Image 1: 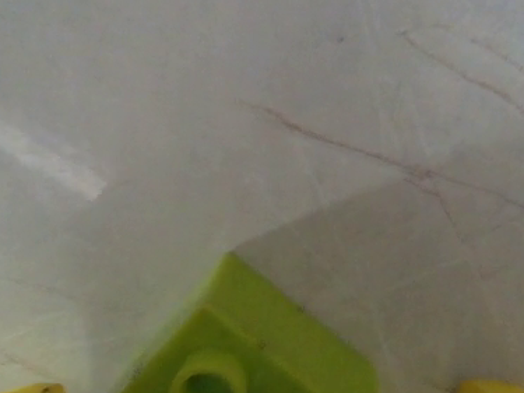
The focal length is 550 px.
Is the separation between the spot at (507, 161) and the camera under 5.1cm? no
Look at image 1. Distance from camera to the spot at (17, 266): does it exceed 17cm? no
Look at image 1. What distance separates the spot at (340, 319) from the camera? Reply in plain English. 8.9cm from the camera.
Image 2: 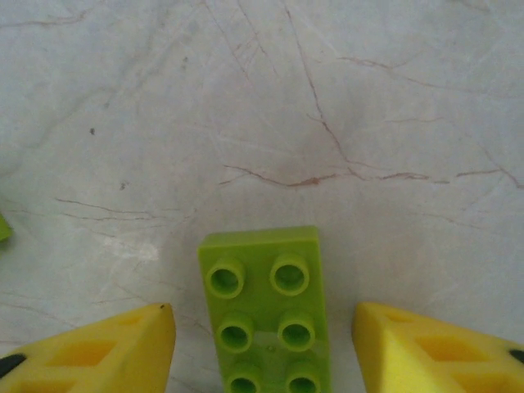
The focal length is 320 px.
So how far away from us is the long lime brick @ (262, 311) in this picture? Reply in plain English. That's 8.3cm.
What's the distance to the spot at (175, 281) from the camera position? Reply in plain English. About 9.7cm.
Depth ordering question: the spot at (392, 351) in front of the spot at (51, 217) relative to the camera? yes
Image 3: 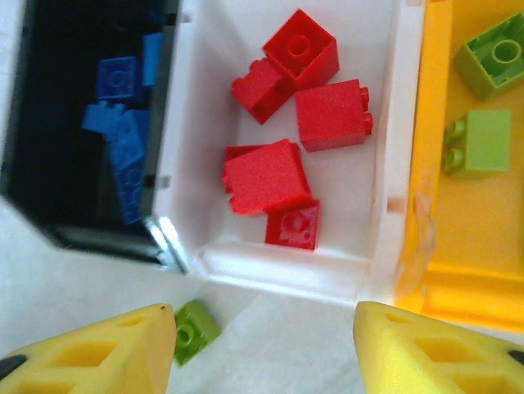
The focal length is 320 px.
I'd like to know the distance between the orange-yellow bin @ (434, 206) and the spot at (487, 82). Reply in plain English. Somewhere around 9.9cm.
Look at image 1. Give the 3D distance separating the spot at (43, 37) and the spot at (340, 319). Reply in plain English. That's roughly 6.4cm.
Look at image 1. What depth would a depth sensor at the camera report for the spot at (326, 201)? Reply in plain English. About 8.4cm from the camera.
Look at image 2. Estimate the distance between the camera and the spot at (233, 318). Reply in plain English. About 8.2cm.
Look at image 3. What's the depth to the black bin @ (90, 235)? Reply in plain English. Around 22.6cm.
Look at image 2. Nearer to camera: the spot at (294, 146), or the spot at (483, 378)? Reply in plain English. Should be the spot at (483, 378).
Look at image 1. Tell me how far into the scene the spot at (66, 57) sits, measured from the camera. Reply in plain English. About 8.2cm.
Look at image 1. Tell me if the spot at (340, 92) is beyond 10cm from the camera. no
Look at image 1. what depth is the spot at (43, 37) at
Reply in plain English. I'd estimate 8.2cm.
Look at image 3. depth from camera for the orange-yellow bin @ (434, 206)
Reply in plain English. Estimated at 12.8cm.
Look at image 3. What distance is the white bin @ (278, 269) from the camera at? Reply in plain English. It's about 18.2cm away.
